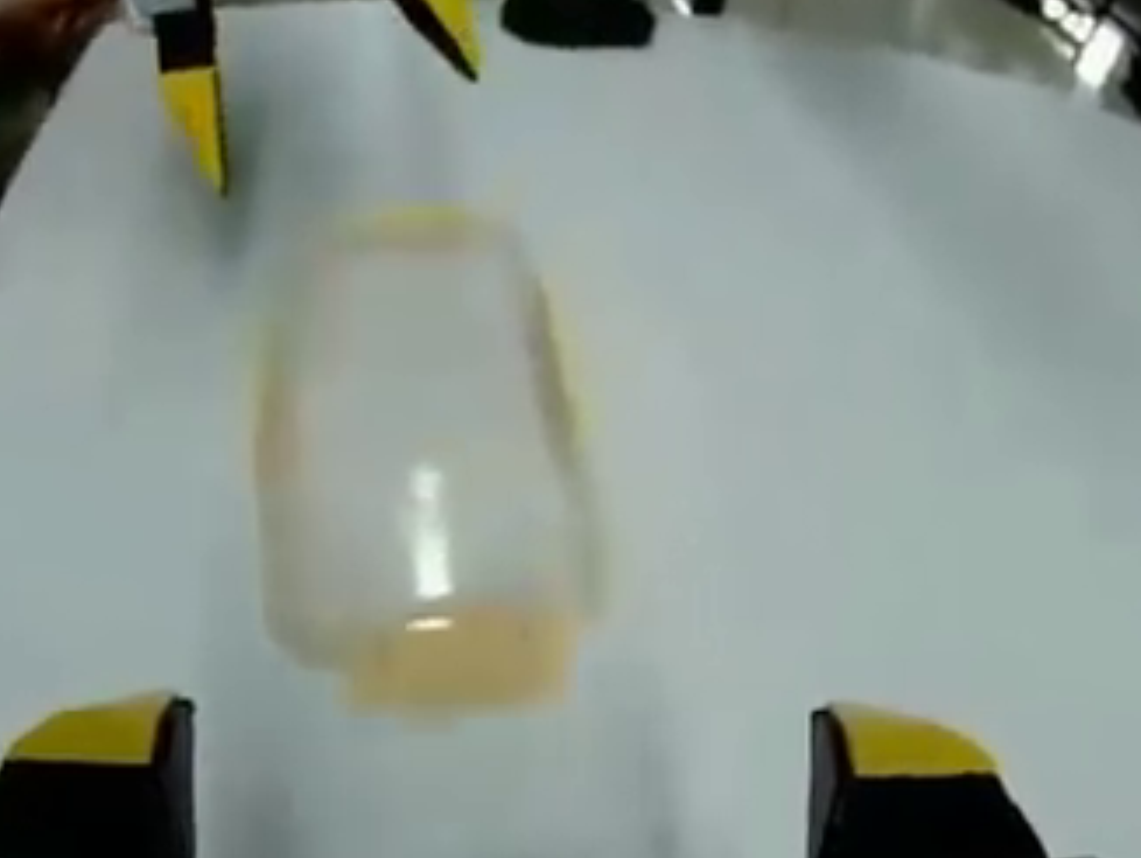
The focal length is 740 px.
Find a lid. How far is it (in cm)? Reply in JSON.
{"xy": [407, 453], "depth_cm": 25.0}
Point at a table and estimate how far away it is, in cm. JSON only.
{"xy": [985, 341], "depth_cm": 31.1}
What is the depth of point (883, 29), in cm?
224.6
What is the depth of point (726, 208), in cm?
34.6
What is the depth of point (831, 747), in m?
0.090
